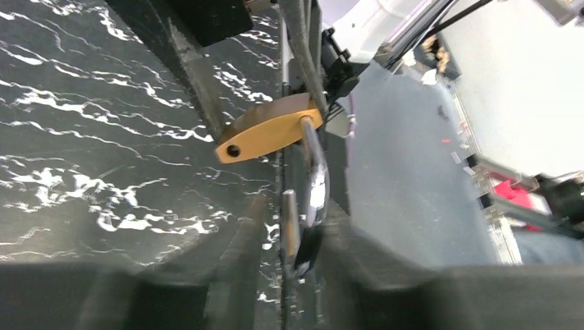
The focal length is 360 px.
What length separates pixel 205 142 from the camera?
49.5 cm

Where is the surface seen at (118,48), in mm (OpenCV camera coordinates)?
(-246, -165, 497)

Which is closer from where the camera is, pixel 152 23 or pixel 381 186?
pixel 152 23

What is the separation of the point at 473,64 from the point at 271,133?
301.0cm

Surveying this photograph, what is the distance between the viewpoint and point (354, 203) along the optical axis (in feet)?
1.92

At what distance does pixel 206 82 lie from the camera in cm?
20.8

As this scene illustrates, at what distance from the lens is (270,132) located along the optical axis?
189mm

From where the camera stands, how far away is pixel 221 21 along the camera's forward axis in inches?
8.80

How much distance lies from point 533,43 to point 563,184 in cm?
192.1

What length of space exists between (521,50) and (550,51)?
19.8cm

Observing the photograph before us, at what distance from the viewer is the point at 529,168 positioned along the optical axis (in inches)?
85.80

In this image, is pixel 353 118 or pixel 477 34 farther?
pixel 477 34

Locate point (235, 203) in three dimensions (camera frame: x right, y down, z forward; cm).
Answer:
(-7.4, 5.1, 47.2)

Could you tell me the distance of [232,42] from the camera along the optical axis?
630mm

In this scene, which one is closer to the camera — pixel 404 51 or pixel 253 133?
pixel 253 133

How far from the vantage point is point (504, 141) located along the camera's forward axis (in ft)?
7.76

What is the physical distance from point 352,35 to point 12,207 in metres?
0.45
